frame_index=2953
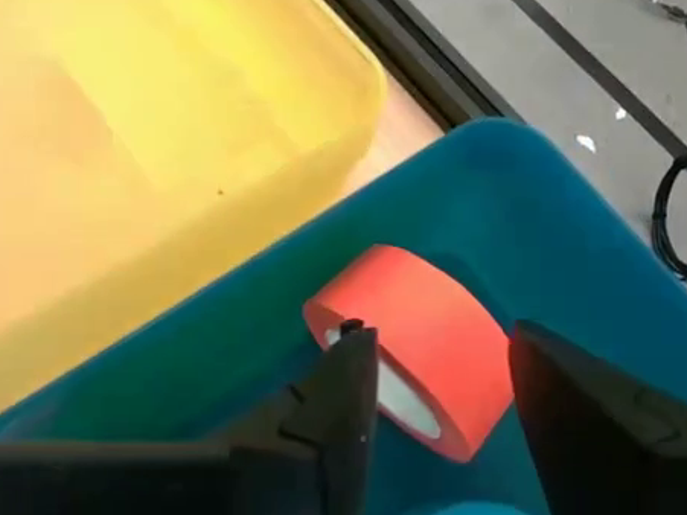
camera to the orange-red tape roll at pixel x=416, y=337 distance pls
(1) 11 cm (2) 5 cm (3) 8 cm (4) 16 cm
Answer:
1
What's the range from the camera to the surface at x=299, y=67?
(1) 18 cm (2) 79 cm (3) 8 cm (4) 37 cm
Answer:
1
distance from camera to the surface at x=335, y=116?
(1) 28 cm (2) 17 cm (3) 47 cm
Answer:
2
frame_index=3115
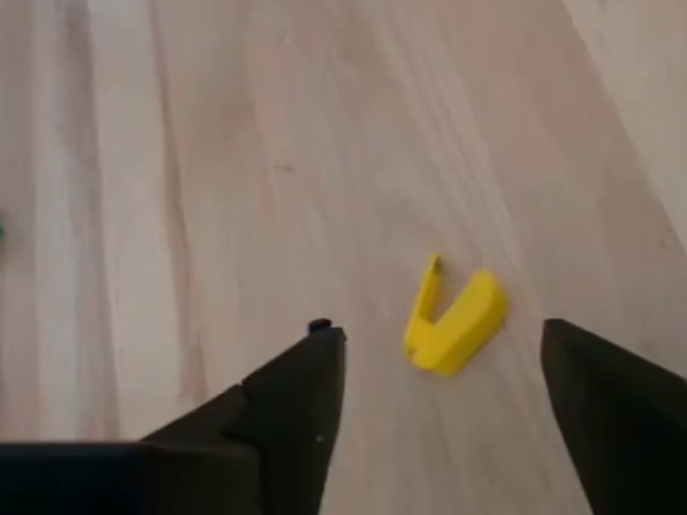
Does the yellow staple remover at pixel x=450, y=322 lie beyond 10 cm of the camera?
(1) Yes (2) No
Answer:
1
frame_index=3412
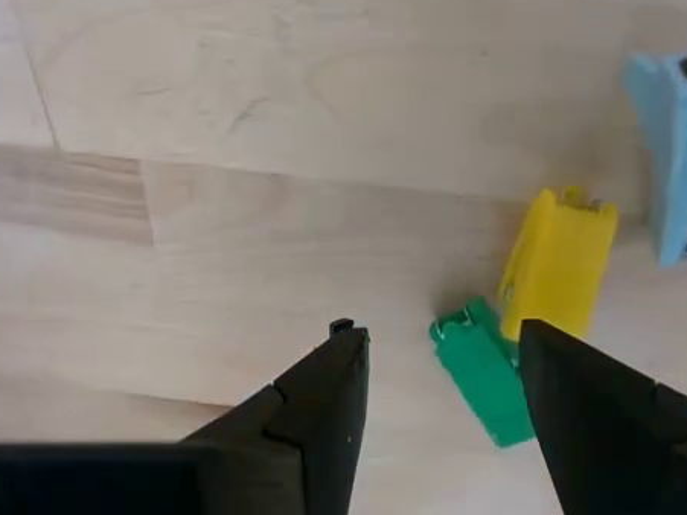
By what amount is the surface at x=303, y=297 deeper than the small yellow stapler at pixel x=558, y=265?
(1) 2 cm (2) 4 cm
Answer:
2
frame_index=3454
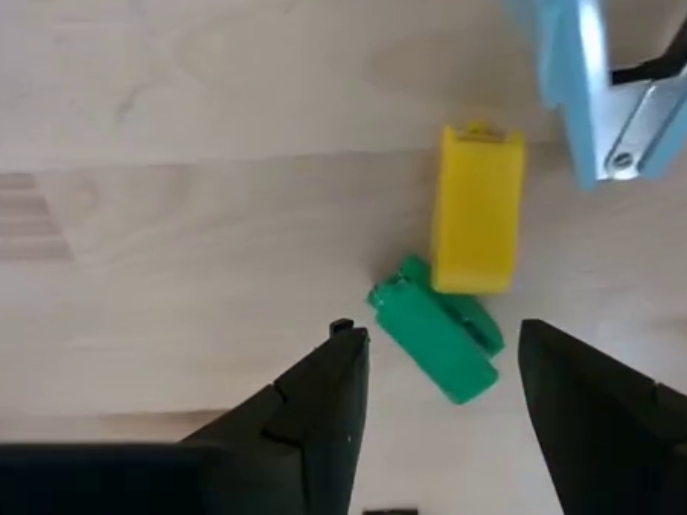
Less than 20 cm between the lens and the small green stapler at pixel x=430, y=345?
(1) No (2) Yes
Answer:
2
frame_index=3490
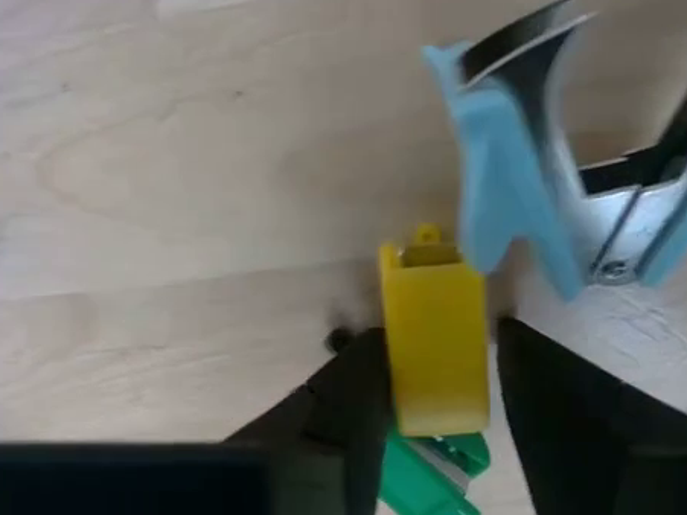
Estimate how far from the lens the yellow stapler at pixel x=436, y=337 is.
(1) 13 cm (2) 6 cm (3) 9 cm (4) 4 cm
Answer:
3
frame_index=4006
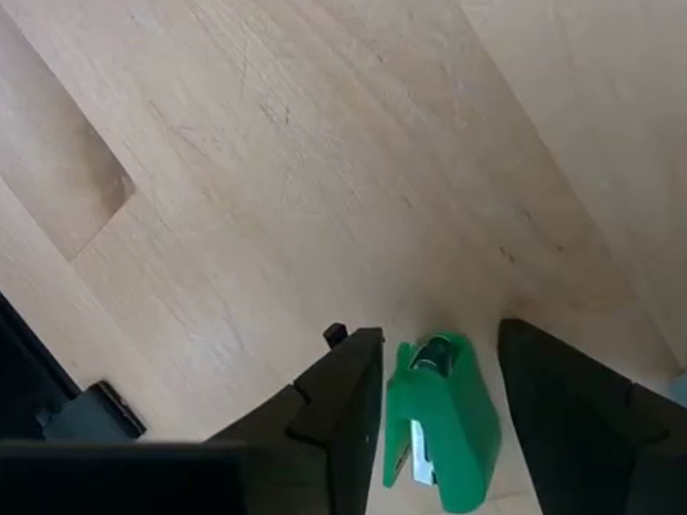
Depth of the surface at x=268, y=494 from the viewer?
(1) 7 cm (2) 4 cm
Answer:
2
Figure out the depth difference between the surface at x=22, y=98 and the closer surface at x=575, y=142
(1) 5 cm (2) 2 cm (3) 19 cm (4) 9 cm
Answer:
1
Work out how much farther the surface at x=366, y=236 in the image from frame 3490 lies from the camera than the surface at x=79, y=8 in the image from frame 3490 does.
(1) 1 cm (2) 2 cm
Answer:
2
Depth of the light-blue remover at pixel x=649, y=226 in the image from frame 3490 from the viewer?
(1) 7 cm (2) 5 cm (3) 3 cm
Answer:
1
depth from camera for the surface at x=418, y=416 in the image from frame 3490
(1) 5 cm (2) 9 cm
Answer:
2
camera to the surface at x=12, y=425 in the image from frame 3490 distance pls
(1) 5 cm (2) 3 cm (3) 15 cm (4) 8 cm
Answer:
3
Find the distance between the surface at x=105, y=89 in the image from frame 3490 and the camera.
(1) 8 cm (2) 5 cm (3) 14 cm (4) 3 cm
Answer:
1
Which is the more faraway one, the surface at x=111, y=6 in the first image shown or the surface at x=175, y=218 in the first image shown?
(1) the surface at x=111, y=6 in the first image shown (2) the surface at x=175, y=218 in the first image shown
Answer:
1
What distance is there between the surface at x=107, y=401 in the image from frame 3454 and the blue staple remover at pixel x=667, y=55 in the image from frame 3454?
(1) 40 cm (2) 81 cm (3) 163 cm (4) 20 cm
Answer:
4
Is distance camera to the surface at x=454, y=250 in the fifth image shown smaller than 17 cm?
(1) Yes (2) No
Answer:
1
